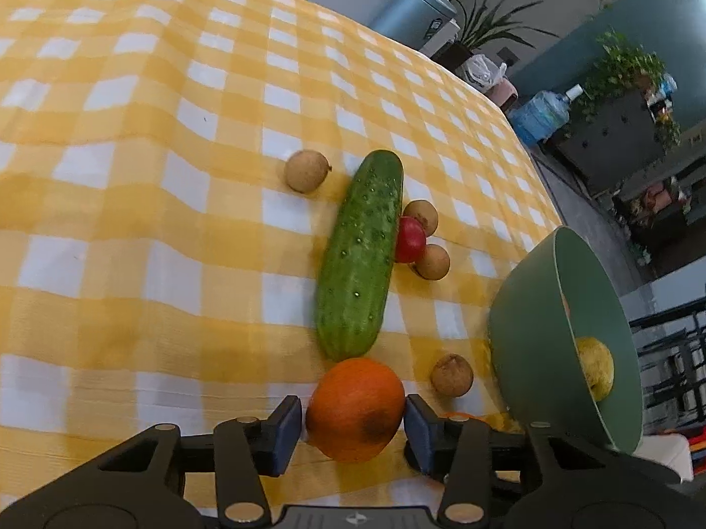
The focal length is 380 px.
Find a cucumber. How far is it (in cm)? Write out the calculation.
Pixel: (358, 257)
Edge pixels: (326, 248), (393, 261)
Size in the image = √((393 - 326)² + (261 - 248)²) = 68 px
Real size ≈ 3.5 cm
Depth = focal length × real size / size in the image = 380 × 3.5 / 68 = 19.6 cm
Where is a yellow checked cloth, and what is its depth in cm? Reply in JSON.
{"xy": [135, 250], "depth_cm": 14.0}
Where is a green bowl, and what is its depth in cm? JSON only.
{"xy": [530, 329], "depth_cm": 22.3}
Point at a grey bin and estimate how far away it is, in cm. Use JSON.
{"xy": [419, 8], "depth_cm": 108.7}
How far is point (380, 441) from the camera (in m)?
0.136
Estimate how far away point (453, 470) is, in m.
0.075
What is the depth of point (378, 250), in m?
0.188
